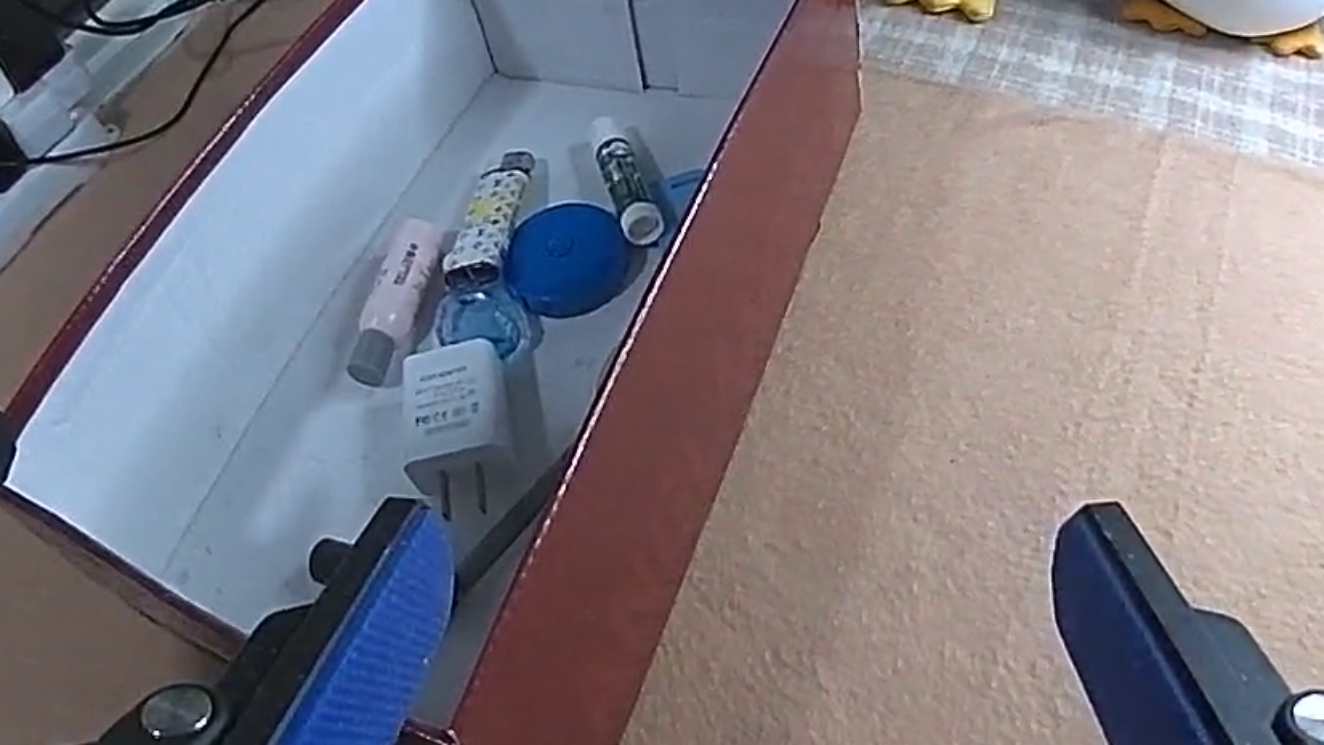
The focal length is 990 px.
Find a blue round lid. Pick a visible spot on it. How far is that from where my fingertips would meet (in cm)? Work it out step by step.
Where the fingertips would meet: pixel (756, 523), depth ≈ 12.9 cm
Blue round lid: pixel (569, 257), depth ≈ 37.3 cm
Ahead = object depth - fingertip depth = 37.3 - 12.9 = 24.4 cm
Right of the fingertips ≈ -6.9 cm
Down from the fingertips ≈ -3.4 cm
Distance = √(ahead² + right² + down²) = √(24.4² + (-6.9)² + (-3.4)²) = 25.6 cm
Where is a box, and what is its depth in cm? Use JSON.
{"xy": [196, 430], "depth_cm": 32.3}
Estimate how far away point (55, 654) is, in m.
0.286
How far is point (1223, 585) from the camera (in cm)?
26.9
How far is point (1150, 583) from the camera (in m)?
0.092
